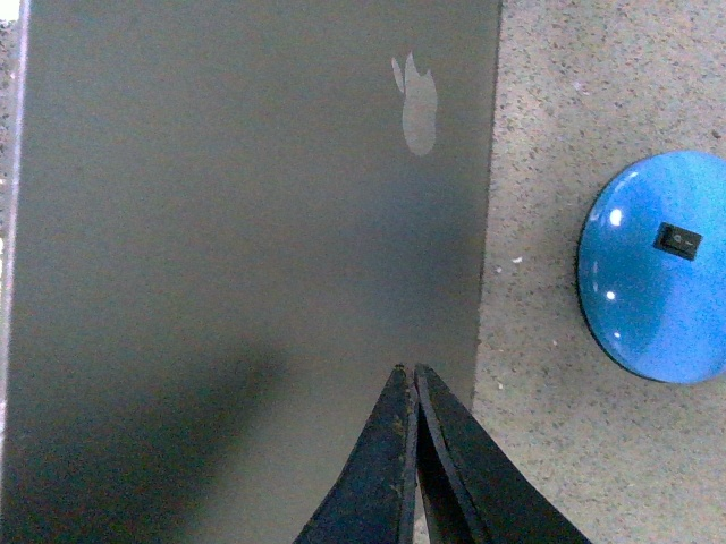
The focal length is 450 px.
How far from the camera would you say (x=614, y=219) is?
256 mm

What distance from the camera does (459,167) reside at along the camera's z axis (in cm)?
24.3

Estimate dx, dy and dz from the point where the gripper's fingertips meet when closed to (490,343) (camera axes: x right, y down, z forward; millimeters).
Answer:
(64, 15, 155)

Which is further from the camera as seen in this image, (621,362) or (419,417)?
(621,362)

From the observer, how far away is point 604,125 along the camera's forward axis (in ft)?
0.886

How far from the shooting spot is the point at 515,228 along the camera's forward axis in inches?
10.15

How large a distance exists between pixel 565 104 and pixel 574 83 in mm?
15

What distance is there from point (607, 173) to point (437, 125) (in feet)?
0.375

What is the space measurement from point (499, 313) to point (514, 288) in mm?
17

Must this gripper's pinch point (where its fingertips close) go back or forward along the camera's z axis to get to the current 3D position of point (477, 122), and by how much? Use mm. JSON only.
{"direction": "forward", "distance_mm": 145}

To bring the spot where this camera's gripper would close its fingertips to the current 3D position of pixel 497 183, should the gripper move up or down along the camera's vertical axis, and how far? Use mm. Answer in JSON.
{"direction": "up", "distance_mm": 76}

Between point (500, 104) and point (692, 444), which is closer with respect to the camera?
point (500, 104)

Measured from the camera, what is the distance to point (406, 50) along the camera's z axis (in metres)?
0.233

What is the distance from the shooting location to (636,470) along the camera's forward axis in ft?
0.916

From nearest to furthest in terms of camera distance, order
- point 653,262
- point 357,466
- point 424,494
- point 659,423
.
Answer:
point 357,466 → point 424,494 → point 653,262 → point 659,423

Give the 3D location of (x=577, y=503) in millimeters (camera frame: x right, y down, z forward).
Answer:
(129, 137, 270)

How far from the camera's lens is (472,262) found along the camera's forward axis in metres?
0.246

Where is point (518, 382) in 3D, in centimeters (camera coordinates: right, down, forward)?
(9.0, 6.1, 26.0)

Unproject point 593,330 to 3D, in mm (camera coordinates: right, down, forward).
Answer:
(136, 31, 266)

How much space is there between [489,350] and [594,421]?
0.277 feet

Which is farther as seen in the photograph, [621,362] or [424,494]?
[621,362]

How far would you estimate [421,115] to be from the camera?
236 mm

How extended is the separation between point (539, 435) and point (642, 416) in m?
0.073

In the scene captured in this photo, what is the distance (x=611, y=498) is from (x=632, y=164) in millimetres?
204

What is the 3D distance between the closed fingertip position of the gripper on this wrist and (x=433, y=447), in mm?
22

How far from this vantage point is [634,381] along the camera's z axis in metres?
0.278

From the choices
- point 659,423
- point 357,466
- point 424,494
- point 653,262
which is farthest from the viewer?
point 659,423
